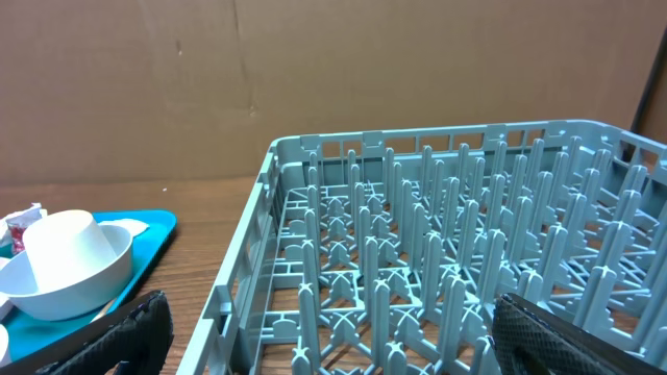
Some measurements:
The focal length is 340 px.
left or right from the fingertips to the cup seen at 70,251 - Left
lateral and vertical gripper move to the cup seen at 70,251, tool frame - 25.6 cm to the left, 12.3 cm down
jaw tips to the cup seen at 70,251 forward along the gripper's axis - 19.8 cm
